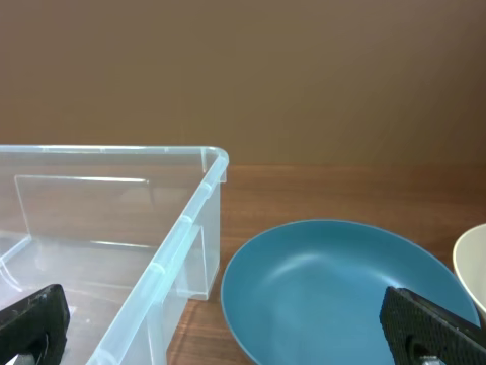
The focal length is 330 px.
To grab the blue bowl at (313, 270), do I steer left or right? -> right
To grab the container at (90, 218), do I steer left or right? -> left
Going 0.4m along the direction the fingers point: short of the blue bowl still? Write 1 for yes and 0 for no. -> 0
How far must I push the gripper forward so the fingertips line up with the container at (90, 218), in m? -> 0.288m
